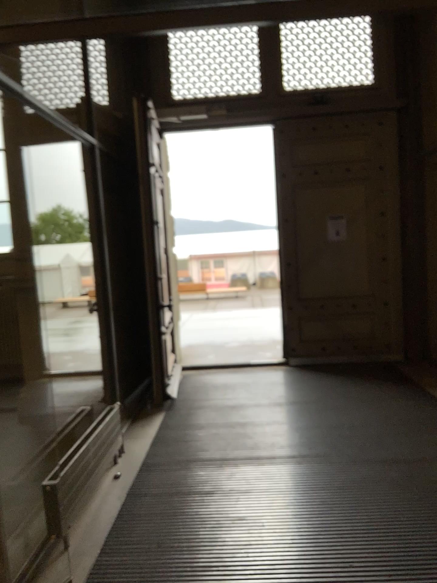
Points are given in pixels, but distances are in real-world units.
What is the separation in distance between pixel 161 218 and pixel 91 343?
1.35m

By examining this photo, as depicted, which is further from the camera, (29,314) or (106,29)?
(29,314)

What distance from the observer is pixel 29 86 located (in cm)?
436

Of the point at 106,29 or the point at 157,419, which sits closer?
the point at 106,29

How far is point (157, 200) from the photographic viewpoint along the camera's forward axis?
4484 mm

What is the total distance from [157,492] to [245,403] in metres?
1.65

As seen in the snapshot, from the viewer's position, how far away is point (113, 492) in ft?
10.0

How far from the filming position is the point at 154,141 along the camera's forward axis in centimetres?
445

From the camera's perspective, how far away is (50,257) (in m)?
4.53

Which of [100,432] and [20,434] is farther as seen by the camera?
[20,434]

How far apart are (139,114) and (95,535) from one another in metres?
3.37

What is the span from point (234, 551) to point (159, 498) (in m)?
0.69

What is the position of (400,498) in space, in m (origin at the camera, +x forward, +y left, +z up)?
(2.76, -1.02, -1.17)

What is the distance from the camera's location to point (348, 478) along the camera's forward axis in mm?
3031

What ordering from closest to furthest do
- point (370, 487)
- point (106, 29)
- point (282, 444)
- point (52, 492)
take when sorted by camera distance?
point (106, 29)
point (52, 492)
point (370, 487)
point (282, 444)

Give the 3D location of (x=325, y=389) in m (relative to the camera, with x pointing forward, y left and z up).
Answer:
(4.83, -1.04, -0.98)

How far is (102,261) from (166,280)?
647 millimetres

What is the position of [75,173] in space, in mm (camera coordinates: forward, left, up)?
(4570, 1342, 1084)

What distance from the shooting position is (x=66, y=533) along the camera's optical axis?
252cm

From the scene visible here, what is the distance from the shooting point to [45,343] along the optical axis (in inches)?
182

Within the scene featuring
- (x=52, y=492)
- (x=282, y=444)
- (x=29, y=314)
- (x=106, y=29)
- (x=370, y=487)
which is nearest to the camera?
(x=106, y=29)

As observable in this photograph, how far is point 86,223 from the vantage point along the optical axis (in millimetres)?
4617

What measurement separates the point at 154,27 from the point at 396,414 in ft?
11.3
